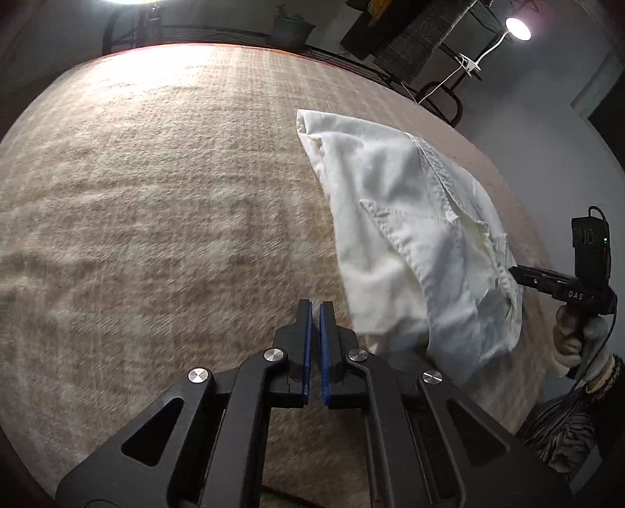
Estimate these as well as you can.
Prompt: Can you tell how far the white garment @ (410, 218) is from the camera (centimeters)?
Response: 15.4 cm.

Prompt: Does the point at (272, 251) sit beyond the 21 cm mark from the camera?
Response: No.

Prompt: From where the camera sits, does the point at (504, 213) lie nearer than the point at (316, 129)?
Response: No.

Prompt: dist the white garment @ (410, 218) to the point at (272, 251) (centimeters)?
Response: 9.5 cm.

